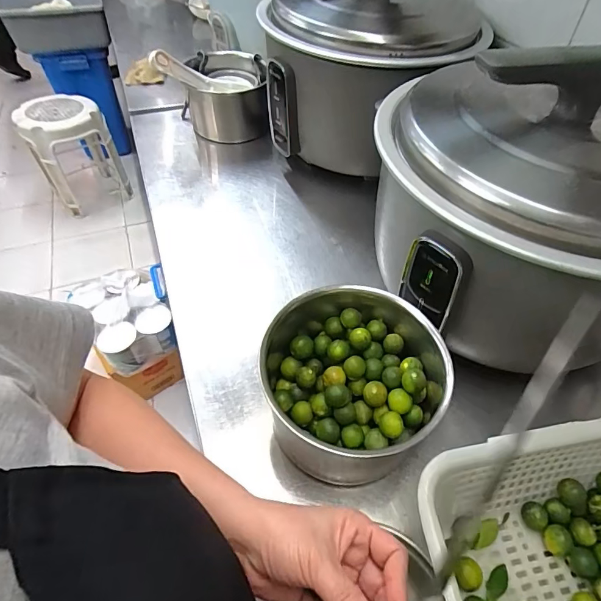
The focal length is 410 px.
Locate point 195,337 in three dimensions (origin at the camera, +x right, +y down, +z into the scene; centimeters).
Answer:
(-15.0, 5.2, 62.6)

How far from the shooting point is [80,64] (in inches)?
67.60

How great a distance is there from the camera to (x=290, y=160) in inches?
32.93

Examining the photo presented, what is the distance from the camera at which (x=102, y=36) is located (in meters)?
1.661

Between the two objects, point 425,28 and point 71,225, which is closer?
point 425,28

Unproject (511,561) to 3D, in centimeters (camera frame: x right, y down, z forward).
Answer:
(21.3, 26.0, 40.7)

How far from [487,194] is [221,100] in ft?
2.104

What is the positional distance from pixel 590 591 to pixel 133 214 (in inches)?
79.03

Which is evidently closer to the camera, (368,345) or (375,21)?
(368,345)

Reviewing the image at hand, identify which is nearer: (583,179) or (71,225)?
(583,179)

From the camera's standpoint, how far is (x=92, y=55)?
1716 mm

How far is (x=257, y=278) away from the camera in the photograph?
665 mm

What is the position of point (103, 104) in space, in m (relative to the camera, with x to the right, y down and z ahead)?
(-0.892, -0.907, 1.915)

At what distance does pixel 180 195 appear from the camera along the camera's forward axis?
78.3cm

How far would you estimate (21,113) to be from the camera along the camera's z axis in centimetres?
159.5

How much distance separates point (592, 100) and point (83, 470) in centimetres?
53.5

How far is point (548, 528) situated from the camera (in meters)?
0.405

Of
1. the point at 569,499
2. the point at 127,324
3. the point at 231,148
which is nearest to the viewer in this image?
the point at 569,499

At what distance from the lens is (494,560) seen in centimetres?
40.9

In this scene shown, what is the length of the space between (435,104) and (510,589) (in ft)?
1.675

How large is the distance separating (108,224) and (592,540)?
2.026 meters

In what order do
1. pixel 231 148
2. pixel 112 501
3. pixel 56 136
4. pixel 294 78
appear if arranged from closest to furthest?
pixel 112 501 < pixel 294 78 < pixel 231 148 < pixel 56 136

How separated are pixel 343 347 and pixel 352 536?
0.716 feet
